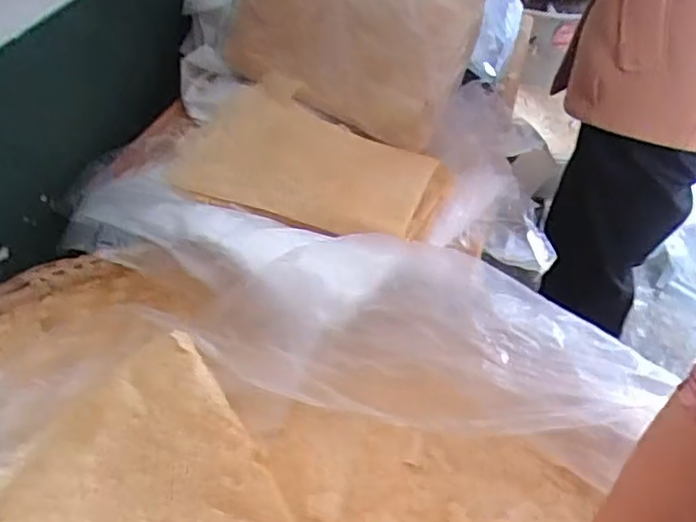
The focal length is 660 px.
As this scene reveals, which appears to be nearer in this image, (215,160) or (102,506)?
(102,506)

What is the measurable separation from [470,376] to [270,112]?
1.541ft

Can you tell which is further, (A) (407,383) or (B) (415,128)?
(B) (415,128)

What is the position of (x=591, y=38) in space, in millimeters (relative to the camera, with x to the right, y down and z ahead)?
(325, -297, 882)

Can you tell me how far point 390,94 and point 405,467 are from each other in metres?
0.477

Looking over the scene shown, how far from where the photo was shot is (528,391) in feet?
1.655

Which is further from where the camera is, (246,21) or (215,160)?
(246,21)

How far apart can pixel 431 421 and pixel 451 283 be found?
126mm

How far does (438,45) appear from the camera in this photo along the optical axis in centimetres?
83.1

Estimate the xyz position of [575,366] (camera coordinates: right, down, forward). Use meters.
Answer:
(0.179, 0.083, 0.520)

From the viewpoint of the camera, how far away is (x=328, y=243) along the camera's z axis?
23.82 inches

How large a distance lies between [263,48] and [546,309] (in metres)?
0.530

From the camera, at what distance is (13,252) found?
698 millimetres

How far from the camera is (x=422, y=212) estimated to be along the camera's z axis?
0.712 metres

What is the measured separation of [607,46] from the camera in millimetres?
855

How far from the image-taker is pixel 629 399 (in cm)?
50.2

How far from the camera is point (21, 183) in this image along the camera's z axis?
2.314ft

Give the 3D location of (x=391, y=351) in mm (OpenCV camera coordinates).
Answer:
(35, 73, 533)

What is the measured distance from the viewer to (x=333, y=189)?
0.734 m

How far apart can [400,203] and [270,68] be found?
0.984ft

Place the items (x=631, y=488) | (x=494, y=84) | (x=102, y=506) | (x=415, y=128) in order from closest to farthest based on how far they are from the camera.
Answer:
1. (x=631, y=488)
2. (x=102, y=506)
3. (x=415, y=128)
4. (x=494, y=84)

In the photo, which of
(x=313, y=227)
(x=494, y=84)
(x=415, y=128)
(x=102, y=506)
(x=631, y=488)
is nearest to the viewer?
(x=631, y=488)

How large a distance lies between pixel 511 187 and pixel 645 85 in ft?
0.764
